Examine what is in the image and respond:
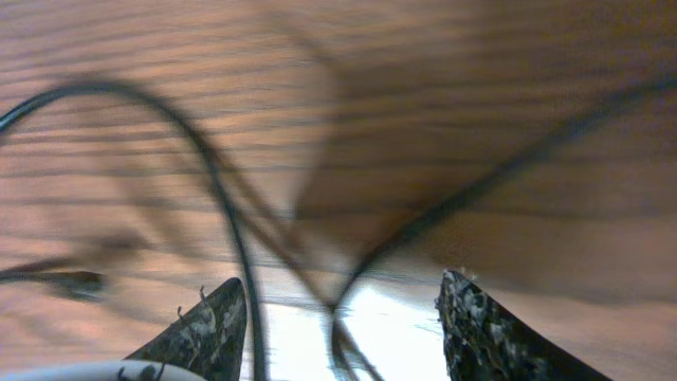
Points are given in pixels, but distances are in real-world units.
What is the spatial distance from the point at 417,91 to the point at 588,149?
2.15 inches

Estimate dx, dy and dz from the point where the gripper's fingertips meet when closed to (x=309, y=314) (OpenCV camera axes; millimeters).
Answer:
(-9, 11, 30)

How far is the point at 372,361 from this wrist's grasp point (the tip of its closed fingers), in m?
0.04

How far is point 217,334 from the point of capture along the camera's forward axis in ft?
0.22

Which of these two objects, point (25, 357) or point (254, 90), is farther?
point (25, 357)

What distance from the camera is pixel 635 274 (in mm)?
102

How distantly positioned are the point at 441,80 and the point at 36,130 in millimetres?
169

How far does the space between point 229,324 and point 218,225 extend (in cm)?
6.5

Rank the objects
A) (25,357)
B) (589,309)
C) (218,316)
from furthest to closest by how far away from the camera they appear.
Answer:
1. (25,357)
2. (589,309)
3. (218,316)

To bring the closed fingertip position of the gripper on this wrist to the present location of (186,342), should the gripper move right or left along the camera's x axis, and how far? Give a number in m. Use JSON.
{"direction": "left", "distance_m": 0.027}

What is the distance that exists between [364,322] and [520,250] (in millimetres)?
57

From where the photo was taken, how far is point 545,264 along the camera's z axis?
10.7cm

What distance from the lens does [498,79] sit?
108mm

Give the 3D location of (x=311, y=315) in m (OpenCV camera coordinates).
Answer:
(-0.009, 0.046, 0.125)

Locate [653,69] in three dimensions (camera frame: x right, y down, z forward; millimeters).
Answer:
(92, -35, 99)

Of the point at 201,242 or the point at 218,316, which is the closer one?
the point at 218,316

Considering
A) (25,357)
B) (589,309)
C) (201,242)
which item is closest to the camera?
(589,309)

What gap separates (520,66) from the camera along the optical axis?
106 millimetres

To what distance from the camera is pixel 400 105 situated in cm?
11.4

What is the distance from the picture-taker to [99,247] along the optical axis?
0.14 m

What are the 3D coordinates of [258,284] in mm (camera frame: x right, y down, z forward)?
(-29, 36, 129)

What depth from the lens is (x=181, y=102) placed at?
0.432ft

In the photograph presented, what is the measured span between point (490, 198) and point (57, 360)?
193 mm

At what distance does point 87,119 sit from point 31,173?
3.9cm

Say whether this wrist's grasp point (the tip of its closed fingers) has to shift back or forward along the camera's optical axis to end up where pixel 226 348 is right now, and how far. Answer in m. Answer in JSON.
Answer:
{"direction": "back", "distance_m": 0.024}

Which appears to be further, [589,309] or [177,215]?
[177,215]

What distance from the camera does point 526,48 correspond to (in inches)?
4.15
